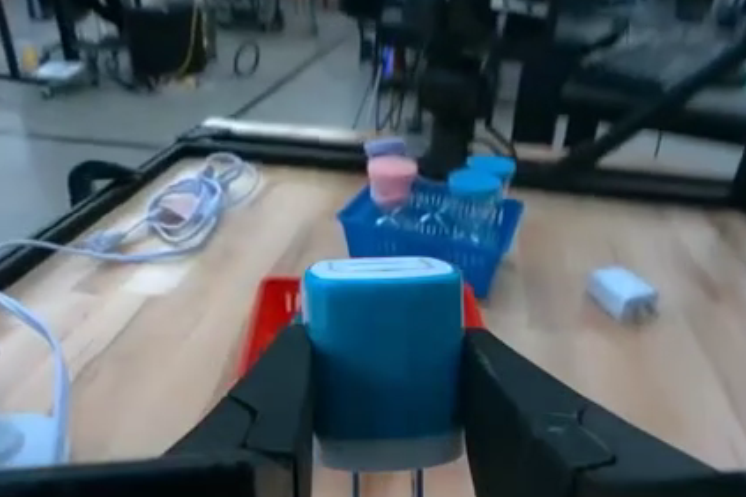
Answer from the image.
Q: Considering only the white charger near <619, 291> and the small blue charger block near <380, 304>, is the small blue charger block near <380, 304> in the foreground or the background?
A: the foreground
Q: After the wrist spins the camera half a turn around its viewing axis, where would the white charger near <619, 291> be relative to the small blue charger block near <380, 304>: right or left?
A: left
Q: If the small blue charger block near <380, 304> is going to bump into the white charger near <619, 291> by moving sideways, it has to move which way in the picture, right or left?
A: right
